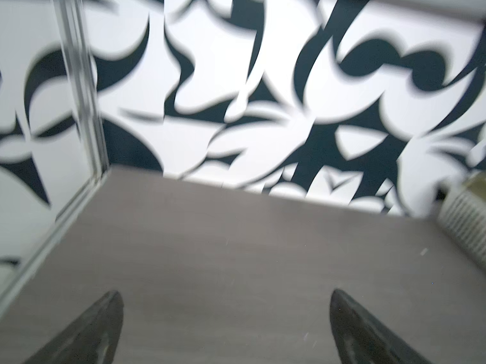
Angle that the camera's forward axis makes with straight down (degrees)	56
